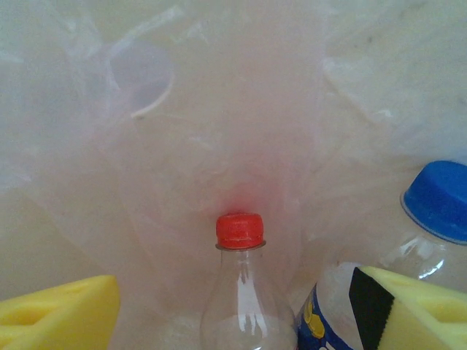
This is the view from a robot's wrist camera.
how to center the jaws on the red-capped bottle at (246, 315)? left or right, up or down, how much

right 8 mm, down 79 mm

Depth to the red-capped bottle at (246, 315), please.

around 173 mm

